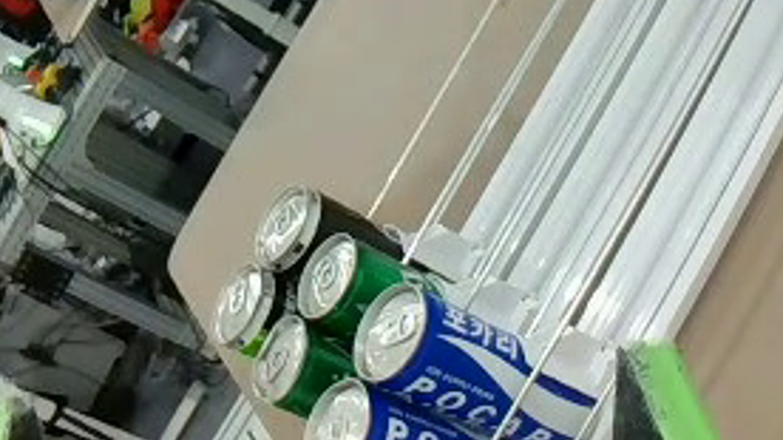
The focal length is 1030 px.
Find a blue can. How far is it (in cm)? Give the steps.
Position in the image: (443, 359)
Endpoints: (449, 417), (496, 327)
Apparent size = sqrt((496 - 449)^2 + (417 - 327)^2) = 102 px
Actual size: about 5.1 cm
Depth = focal length * actual size / apparent size = 1030 * 5.1 / 102 = 51.5 cm
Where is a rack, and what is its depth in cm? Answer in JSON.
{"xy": [594, 231], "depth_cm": 62.2}
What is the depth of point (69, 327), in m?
3.52
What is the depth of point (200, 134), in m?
2.98
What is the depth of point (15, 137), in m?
2.76
